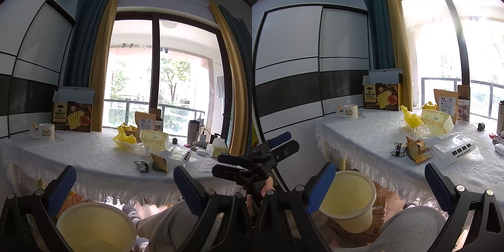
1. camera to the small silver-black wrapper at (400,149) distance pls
0.322m.
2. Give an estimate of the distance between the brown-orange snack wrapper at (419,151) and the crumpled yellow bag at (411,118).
0.223m.
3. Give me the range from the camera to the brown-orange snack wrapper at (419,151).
0.285m.
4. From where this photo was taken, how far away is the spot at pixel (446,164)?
0.255m.
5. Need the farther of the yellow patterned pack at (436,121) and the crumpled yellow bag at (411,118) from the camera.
The crumpled yellow bag.
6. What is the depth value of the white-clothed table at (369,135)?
0.490m.
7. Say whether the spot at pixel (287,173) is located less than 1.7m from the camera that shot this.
Yes.
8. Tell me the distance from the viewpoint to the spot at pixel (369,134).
0.501m.
